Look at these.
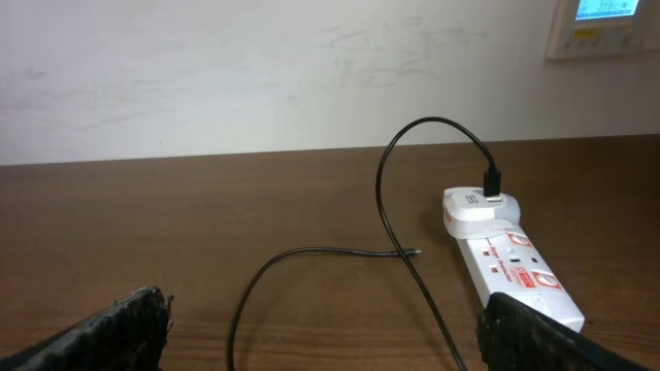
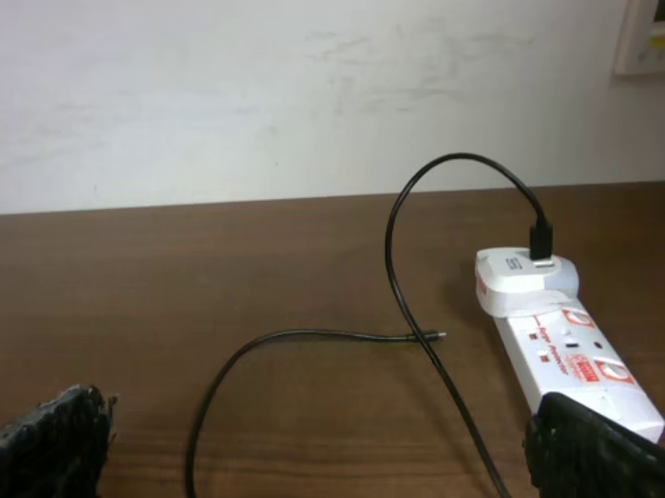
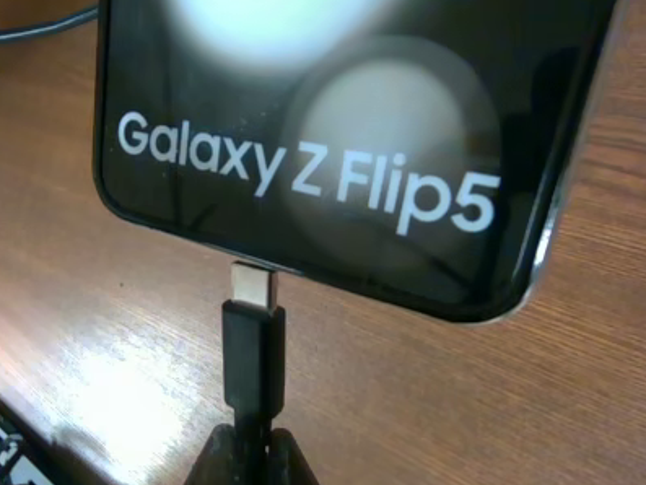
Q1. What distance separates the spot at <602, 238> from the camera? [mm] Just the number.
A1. 282

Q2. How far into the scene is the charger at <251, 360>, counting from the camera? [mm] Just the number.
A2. 87

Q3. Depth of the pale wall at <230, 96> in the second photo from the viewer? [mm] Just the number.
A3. 560

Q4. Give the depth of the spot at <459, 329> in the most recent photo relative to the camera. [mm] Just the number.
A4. 304

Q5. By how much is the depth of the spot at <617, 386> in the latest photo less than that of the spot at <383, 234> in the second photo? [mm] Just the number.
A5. 254

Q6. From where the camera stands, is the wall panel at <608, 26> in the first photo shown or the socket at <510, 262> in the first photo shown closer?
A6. socket

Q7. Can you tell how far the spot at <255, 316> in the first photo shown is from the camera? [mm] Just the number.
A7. 304

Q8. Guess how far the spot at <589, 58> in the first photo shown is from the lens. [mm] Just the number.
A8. 529

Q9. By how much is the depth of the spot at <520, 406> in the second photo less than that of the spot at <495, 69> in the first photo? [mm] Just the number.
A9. 245

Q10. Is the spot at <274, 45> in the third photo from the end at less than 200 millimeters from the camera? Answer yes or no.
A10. no

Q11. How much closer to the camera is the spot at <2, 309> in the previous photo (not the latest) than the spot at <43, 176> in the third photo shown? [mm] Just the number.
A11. 71

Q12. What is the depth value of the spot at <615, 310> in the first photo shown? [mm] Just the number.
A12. 281

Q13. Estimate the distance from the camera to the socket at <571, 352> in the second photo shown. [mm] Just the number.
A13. 303

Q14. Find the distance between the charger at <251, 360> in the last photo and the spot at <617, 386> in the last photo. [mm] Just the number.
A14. 240

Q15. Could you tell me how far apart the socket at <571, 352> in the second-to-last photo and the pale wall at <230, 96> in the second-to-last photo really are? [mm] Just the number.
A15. 466

